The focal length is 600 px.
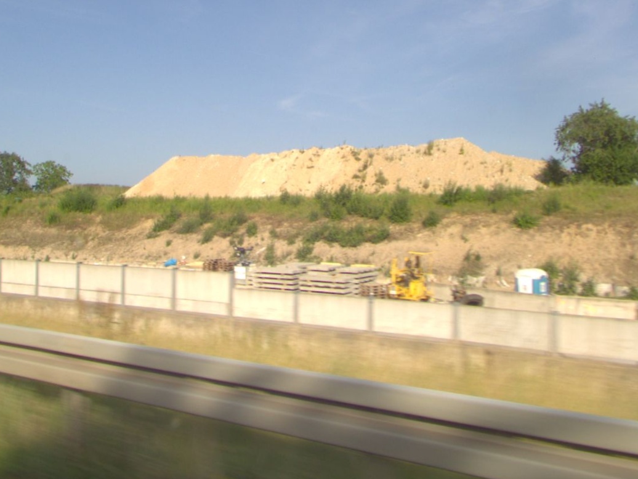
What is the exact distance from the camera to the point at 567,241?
42.4 meters

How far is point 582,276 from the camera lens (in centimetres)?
3874

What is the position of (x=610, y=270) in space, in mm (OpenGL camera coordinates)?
(17686, -1780, -38830)

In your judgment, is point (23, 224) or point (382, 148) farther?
point (382, 148)

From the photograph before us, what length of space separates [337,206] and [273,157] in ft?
89.1

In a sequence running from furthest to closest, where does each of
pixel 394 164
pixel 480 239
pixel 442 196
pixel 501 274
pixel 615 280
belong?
pixel 394 164, pixel 442 196, pixel 480 239, pixel 501 274, pixel 615 280

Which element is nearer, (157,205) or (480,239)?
(480,239)

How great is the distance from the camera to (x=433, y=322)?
17430 millimetres

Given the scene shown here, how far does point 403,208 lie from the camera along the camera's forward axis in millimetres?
50024

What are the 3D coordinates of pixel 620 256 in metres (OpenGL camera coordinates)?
(18.67, -0.92, -39.67)

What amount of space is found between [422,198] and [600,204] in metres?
13.4

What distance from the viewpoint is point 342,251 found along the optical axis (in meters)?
48.2

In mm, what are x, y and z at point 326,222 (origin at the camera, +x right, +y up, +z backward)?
(561, 1409, -50860)

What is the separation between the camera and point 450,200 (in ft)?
166

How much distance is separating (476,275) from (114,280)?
86.0ft

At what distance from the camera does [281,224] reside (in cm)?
5447

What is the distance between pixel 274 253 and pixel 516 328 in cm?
3509

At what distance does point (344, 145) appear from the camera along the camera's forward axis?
7545cm

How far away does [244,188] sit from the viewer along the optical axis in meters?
73.8

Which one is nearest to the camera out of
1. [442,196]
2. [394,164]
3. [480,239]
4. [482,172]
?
[480,239]

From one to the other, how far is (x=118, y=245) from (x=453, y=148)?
122 feet

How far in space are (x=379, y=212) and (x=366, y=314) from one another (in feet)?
110

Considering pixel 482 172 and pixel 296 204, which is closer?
pixel 296 204
